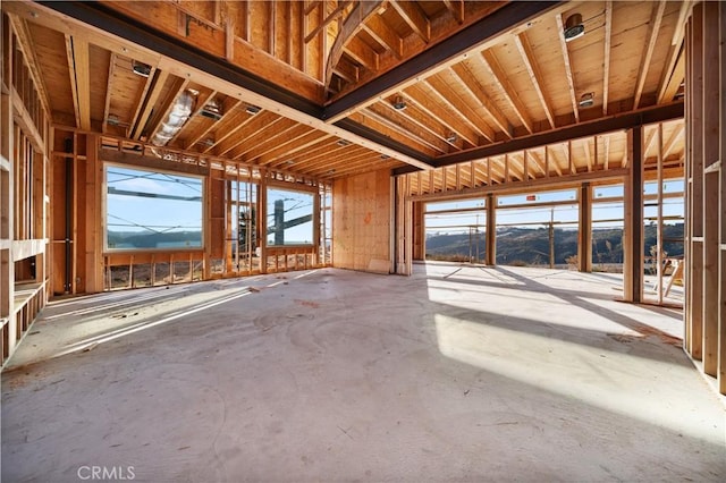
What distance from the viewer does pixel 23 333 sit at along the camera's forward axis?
3.29 metres

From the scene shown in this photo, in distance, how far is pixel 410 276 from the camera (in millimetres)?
8750

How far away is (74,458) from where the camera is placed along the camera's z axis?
58.0 inches

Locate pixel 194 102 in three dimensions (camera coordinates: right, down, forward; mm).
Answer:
(-3017, -2488, 4688)

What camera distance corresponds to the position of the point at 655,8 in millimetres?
2975

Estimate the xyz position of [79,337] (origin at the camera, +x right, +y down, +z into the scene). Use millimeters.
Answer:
(-3531, 1196, 3266)

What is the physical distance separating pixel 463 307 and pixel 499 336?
1343mm

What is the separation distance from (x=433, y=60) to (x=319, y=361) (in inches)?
146

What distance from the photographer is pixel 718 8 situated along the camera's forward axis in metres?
2.36

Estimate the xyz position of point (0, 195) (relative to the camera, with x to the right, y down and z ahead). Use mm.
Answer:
(-3513, -445, 2537)

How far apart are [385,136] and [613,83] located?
159 inches

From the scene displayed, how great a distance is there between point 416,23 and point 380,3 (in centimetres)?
71

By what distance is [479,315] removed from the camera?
4234 mm

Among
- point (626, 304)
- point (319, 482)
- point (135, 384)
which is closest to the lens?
point (319, 482)

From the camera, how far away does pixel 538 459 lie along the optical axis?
1487 mm

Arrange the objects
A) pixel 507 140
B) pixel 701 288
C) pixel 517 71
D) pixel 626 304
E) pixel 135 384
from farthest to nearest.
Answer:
pixel 507 140
pixel 626 304
pixel 517 71
pixel 701 288
pixel 135 384

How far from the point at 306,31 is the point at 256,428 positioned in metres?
4.74

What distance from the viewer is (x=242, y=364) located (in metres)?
2.58

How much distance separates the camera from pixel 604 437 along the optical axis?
1669 millimetres

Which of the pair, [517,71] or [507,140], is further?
[507,140]

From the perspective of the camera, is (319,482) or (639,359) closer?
(319,482)

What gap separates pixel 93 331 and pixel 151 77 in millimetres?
3740

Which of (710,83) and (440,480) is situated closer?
(440,480)
